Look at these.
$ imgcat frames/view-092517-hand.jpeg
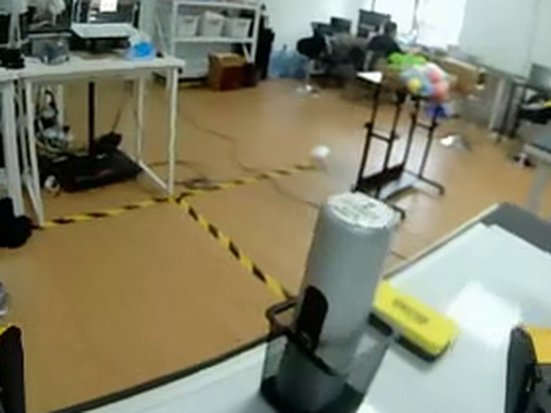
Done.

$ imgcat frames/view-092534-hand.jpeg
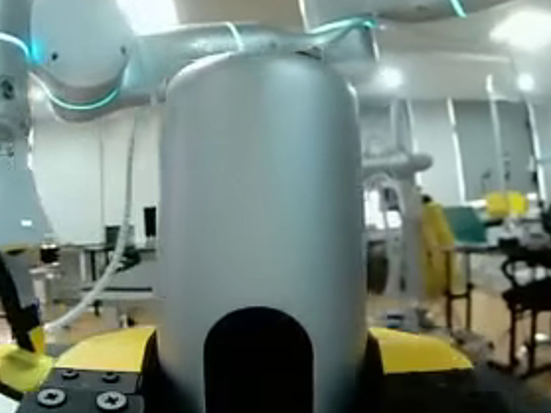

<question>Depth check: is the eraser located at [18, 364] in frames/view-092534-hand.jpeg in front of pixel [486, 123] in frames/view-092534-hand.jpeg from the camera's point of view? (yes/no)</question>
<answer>yes</answer>
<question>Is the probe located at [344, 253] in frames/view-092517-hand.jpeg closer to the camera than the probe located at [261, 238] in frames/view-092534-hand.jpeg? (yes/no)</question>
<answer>no</answer>
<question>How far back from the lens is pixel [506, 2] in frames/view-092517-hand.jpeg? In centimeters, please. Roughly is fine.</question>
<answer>400 cm</answer>
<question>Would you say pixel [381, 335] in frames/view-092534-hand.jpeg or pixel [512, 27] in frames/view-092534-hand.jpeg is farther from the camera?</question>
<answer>pixel [512, 27] in frames/view-092534-hand.jpeg</answer>
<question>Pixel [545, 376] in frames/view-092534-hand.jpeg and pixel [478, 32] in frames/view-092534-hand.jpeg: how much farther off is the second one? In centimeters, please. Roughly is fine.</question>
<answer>184 cm</answer>
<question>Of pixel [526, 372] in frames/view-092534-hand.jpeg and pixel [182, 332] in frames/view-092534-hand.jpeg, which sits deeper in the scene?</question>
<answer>pixel [526, 372] in frames/view-092534-hand.jpeg</answer>
